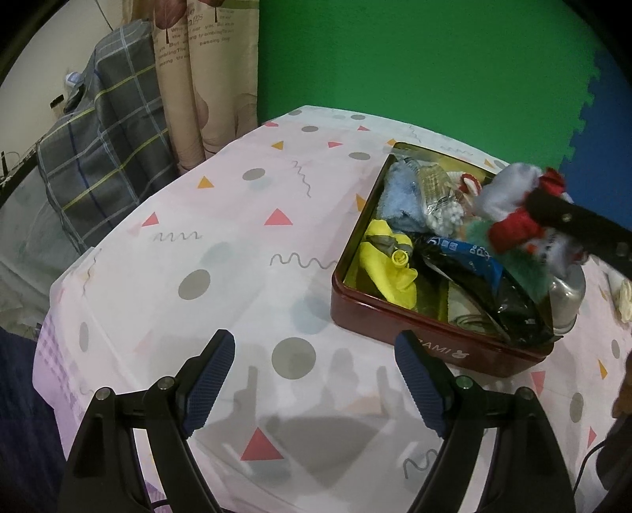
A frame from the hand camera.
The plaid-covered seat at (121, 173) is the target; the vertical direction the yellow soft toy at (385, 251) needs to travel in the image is up.
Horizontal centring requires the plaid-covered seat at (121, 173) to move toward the right.
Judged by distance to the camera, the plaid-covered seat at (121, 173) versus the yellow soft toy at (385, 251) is farther.
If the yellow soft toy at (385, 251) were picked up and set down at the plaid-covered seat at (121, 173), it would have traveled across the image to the left.
